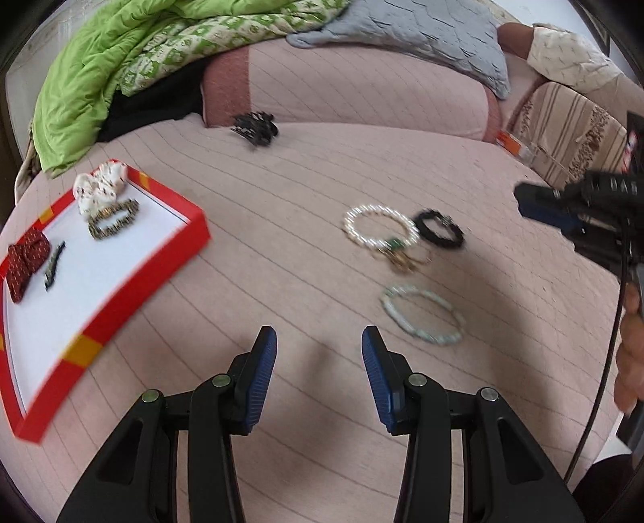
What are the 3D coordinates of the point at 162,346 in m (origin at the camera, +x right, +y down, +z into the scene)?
(-0.108, 0.053, 0.139)

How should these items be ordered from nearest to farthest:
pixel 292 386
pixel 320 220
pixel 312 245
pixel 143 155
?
pixel 292 386
pixel 312 245
pixel 320 220
pixel 143 155

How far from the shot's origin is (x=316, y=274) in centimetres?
19.1

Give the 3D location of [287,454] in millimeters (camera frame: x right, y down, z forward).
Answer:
(-18, 104, 109)

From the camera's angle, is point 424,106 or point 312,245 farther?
point 424,106

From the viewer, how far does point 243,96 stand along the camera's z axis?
376mm

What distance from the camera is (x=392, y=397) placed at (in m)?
0.070

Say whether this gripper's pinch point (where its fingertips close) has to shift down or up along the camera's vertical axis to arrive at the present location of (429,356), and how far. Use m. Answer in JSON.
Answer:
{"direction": "down", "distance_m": 0.027}

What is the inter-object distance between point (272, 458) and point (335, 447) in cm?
3.6

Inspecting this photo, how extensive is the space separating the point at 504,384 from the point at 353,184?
0.257 m

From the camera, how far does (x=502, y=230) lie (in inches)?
10.43

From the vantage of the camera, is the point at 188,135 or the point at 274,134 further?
the point at 188,135

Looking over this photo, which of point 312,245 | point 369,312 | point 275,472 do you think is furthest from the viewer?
point 312,245

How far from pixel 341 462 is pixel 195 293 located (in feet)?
0.498

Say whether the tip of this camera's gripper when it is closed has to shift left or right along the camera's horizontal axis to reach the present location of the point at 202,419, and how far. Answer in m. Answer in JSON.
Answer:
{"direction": "left", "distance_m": 0.034}

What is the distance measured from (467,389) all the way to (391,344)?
0.069 meters

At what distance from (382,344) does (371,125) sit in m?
0.521

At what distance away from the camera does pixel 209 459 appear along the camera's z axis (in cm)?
4.4

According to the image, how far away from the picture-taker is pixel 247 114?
0.320 m

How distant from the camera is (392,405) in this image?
68 mm

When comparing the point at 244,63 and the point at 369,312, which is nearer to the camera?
the point at 369,312

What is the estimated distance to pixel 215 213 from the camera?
22.5 cm

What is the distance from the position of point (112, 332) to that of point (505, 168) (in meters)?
0.697

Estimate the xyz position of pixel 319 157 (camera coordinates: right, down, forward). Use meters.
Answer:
(-0.001, -0.150, 0.310)

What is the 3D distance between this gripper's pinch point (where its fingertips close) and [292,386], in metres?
0.040

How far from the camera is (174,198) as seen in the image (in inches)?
7.32

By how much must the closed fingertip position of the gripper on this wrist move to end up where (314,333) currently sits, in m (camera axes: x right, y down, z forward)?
(-0.003, 0.008, 0.031)
